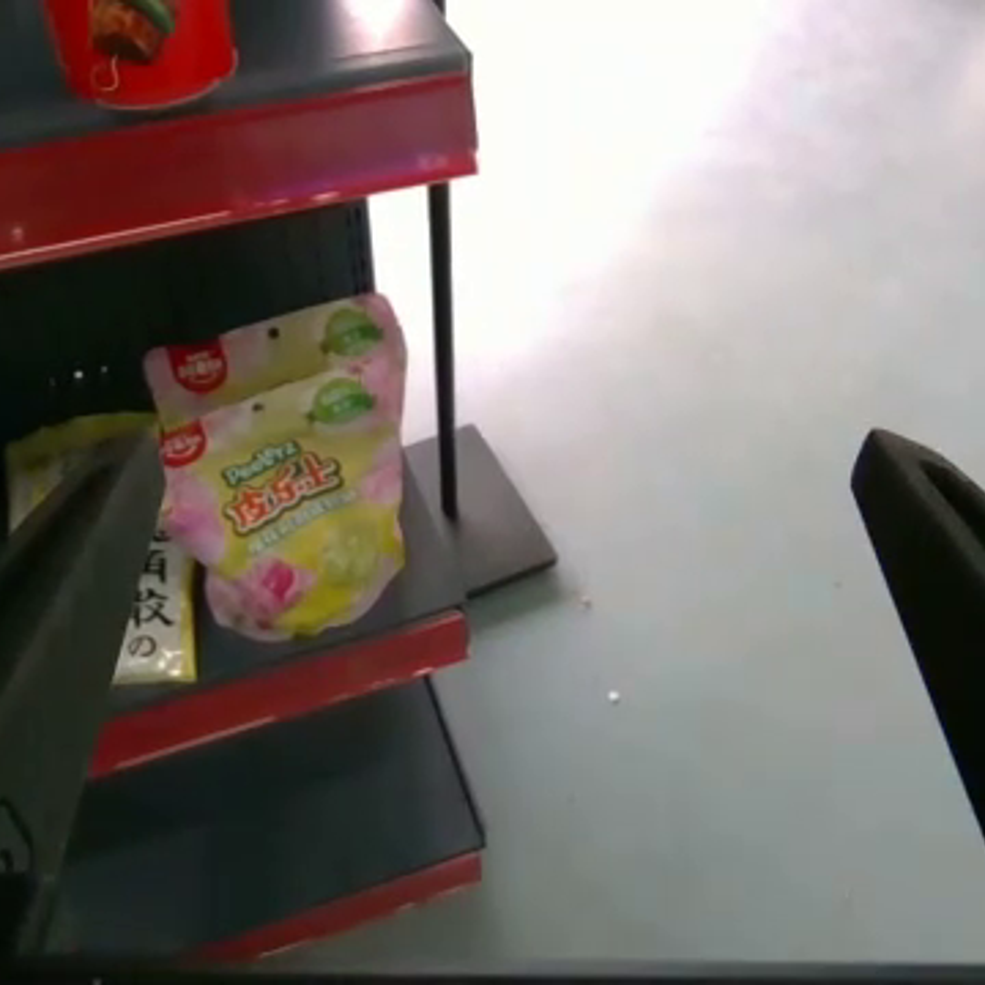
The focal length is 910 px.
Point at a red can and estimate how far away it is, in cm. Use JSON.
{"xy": [149, 56], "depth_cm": 31.7}
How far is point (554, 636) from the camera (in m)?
1.290
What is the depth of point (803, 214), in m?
1.850
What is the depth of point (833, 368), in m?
1.638
